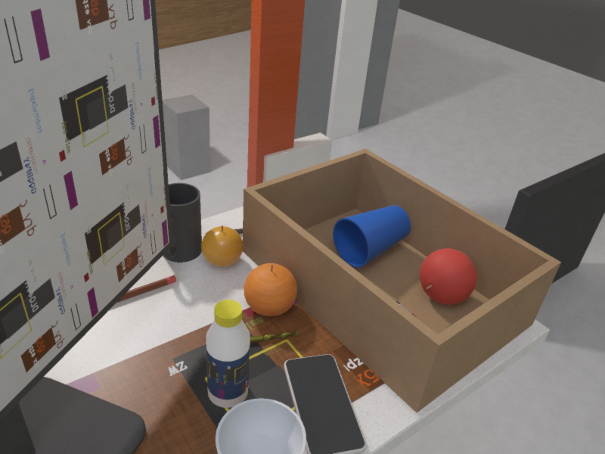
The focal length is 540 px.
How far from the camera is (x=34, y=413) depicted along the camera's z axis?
1.994 feet

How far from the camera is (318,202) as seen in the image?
3.073 ft

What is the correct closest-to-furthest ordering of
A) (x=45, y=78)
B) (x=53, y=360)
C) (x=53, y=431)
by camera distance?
1. (x=45, y=78)
2. (x=53, y=360)
3. (x=53, y=431)

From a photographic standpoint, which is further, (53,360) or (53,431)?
(53,431)

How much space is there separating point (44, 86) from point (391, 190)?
0.61 meters

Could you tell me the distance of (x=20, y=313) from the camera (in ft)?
1.57

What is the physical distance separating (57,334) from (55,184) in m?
0.16

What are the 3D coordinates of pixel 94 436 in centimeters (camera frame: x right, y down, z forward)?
(-22.7, 22.8, 59.0)

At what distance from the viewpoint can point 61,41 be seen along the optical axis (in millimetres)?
439

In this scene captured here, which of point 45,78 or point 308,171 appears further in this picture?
point 308,171

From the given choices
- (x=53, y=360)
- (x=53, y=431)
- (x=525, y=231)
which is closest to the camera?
(x=53, y=360)

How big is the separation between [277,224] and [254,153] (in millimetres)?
1400

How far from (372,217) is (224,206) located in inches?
72.47

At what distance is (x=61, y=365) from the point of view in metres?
0.68

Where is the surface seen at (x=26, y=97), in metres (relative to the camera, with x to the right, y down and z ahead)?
(-0.214, -0.100, 0.420)

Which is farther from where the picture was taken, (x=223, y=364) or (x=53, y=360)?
(x=223, y=364)

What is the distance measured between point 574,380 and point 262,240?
1576 millimetres

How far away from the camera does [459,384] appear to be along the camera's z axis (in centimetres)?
70.4

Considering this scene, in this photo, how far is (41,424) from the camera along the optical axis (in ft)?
1.96

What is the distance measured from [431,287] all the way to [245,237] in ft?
0.98

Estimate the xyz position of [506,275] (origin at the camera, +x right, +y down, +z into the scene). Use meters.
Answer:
(0.300, 0.072, 0.799)

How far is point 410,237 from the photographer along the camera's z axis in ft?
3.05

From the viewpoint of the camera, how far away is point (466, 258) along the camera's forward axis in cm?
78.8
